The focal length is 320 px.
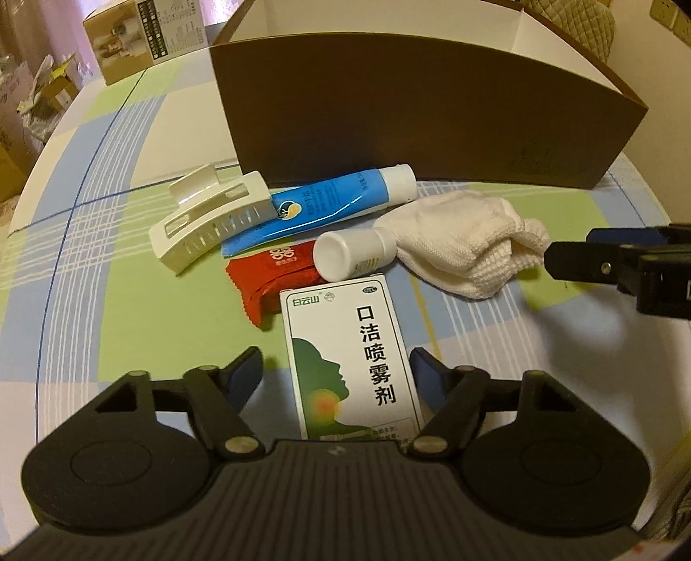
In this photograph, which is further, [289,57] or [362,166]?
[362,166]

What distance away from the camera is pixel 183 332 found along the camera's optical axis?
18.2cm

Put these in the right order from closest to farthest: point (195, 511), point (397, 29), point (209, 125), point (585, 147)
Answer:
1. point (195, 511)
2. point (585, 147)
3. point (209, 125)
4. point (397, 29)

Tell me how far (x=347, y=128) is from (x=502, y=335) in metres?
0.166

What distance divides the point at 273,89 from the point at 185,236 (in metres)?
0.104

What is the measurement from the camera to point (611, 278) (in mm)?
105

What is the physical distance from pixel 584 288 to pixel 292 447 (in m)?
0.245

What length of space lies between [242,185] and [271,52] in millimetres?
90

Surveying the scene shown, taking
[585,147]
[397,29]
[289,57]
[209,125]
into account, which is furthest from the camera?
[397,29]

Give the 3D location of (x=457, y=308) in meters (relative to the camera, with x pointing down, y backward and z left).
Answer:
(0.021, -0.191, -0.074)

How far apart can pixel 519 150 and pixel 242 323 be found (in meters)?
0.238

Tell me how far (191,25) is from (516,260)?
523 millimetres

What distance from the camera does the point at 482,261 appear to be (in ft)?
0.550

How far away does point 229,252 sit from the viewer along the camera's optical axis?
20.8 cm

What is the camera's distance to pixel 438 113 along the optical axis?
0.184 meters

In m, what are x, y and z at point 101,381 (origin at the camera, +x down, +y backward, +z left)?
(0.070, -0.162, 0.156)

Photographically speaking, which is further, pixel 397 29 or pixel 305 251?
pixel 397 29

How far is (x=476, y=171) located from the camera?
0.233 metres

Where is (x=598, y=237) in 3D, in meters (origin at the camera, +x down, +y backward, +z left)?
(-0.024, -0.152, -0.164)

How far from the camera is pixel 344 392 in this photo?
0.453 ft

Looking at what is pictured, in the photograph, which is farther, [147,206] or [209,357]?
[147,206]

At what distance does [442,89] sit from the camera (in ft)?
0.545

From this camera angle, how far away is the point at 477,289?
0.593ft
